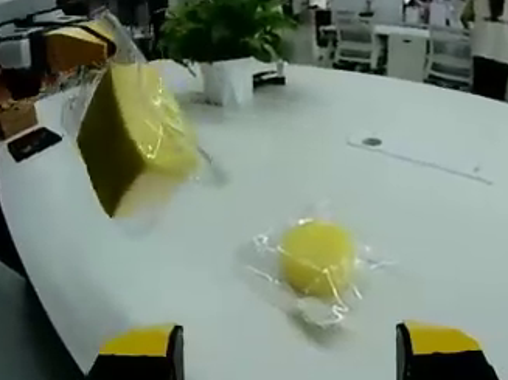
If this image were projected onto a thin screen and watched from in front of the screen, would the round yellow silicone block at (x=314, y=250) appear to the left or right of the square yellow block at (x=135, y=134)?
Right.
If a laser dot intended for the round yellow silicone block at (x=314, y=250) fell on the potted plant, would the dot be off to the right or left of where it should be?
Left.
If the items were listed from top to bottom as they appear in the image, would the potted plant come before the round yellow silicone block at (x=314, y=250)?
Yes.
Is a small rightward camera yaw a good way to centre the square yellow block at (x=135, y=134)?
No.
